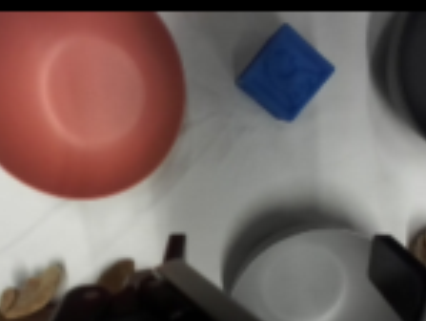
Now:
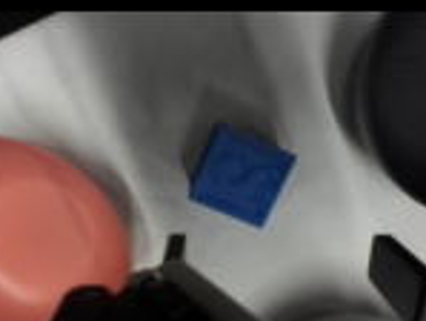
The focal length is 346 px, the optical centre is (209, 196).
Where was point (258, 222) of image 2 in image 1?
[289, 116]
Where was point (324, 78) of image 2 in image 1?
[367, 24]
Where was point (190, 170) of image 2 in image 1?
[238, 71]
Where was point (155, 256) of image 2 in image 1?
[189, 138]
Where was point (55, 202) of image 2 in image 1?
[120, 66]
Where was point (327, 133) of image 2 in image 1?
[357, 71]
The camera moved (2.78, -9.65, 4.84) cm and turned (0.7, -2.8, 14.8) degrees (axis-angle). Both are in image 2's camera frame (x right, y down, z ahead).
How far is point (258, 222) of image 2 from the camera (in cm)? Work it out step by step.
Same point in image 1: (289, 116)
Lens distortion: small
With the camera's turn undone = (289, 116) rotated by (-0.7, 2.8, -14.8) degrees = (284, 99)
Shift in y = 99 - 222 = -123 px
Pixels from centre = 99 - 196 = -97 px
Depth = (focal length * move down - pixels from centre * move ahead) / shift = (346 * (-9.65) - (-97) * 4.84) / (-123) = (-3338.9 - (-469.48)) / (-123) = -2869.42 / (-123) = 23.3 cm
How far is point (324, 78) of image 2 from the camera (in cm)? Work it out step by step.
Same point in image 1: (367, 24)
Lens distortion: small
With the camera's turn undone = (367, 24) rotated by (-0.7, 2.8, -14.8) degrees = (337, -11)
Shift in y = -11 - 78 = -89 px
Pixels from centre = -11 - 196 = -207 px
Depth = (focal length * move down - pixels from centre * move ahead) / shift = (346 * (-9.65) - (-207) * 4.84) / (-89) = (-3338.9 - (-1001.88)) / (-89) = -2337.02 / (-89) = 26.3 cm
